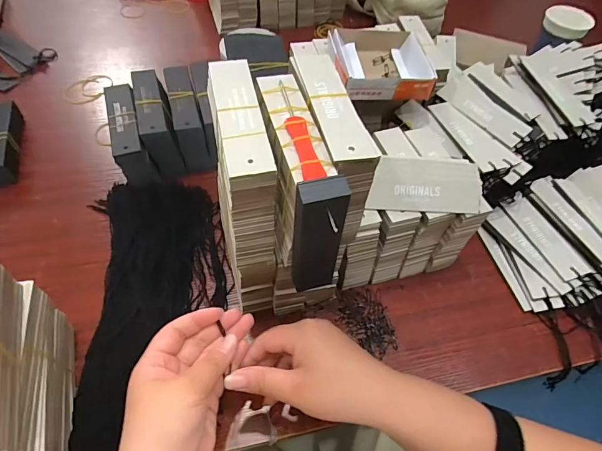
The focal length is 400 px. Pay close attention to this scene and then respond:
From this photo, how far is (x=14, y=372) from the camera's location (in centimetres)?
28.4

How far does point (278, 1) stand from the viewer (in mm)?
720

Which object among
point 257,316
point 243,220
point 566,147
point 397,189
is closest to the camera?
point 243,220

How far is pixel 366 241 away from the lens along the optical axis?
39.7 centimetres

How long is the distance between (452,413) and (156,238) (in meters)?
0.335

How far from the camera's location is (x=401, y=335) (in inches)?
16.92

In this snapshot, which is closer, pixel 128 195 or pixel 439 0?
pixel 128 195

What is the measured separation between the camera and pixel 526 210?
49.9 cm

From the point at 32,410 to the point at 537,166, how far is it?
2.034 feet

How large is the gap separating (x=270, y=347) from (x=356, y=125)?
0.614ft

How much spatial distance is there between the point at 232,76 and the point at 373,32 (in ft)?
1.102

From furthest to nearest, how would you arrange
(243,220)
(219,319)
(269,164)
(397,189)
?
1. (397,189)
2. (219,319)
3. (243,220)
4. (269,164)

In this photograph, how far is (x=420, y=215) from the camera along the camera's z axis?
38.8cm

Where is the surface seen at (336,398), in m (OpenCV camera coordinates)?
(0.026, 0.125, 0.291)

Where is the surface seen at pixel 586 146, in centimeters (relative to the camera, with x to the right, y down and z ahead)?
(41.1, -11.5, 58.0)

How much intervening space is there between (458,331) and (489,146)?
222 millimetres

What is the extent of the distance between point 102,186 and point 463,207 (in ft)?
1.480

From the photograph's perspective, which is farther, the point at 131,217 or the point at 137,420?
the point at 131,217

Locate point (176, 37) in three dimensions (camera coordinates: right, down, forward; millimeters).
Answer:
(-222, -337, 720)

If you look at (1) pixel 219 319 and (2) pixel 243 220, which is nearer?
(2) pixel 243 220

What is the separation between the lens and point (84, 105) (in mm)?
615

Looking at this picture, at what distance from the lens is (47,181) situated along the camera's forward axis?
0.531 metres

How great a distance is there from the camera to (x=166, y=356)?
31.3 cm
